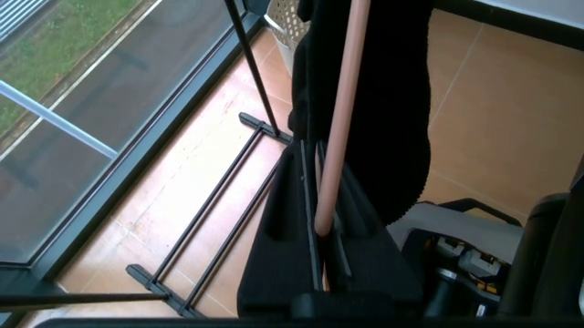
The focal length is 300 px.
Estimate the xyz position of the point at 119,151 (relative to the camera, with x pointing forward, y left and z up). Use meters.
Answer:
(1.232, 0.717, 0.059)

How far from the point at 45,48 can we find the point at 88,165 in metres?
0.45

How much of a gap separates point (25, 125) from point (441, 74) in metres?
1.55

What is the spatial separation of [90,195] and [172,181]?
0.32 metres

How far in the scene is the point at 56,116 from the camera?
3.007ft

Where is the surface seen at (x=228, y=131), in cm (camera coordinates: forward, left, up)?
(130.0, 27.5, 14.9)

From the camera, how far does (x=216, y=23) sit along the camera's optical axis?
137.9 centimetres

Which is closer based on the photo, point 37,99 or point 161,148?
point 37,99

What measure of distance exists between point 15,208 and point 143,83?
60.1 cm

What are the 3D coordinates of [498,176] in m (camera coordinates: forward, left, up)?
(1.142, -0.799, -0.041)

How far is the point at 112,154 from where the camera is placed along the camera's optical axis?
120.8 cm

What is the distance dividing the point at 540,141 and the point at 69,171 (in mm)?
1784

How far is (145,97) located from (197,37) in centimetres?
35.4

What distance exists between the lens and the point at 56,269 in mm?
1089

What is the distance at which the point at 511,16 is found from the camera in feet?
4.24

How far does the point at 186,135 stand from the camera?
1313mm

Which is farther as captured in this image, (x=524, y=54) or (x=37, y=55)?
(x=524, y=54)

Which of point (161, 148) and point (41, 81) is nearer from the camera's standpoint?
point (41, 81)

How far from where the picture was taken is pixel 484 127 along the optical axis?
3.985 feet

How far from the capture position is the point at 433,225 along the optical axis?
0.90 metres

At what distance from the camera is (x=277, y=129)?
122.3 cm
